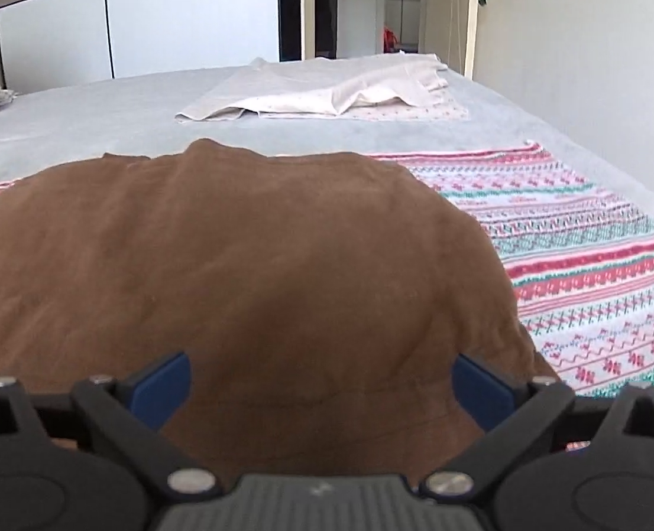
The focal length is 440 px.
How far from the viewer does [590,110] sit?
123.0 centimetres

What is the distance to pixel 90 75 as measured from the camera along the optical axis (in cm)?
182.9

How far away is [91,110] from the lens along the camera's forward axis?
0.88 meters

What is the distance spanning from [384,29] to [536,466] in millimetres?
4135

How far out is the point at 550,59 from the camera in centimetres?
135.6

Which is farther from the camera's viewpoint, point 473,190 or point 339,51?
point 339,51

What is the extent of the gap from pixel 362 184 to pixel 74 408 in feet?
1.08

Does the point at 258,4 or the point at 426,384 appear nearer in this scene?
the point at 426,384

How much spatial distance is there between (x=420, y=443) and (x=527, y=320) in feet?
0.51

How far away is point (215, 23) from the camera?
1.78 m

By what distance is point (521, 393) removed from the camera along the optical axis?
0.09m

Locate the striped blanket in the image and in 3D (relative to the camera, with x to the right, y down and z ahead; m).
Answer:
(610,273), at (0.258, 0.009, 0.339)

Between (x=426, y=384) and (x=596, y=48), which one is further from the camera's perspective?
(x=596, y=48)

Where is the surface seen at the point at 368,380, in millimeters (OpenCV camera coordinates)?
(21, 58, 213)

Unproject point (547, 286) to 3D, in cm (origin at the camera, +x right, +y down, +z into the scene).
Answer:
(18.2, 1.8, 32.9)

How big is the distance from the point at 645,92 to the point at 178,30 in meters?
1.93

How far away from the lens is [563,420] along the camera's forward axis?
0.251 feet

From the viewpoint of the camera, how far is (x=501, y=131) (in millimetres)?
686

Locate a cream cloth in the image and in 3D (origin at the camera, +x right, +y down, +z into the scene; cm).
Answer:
(332, 98), at (1.1, -30.3, 75.9)
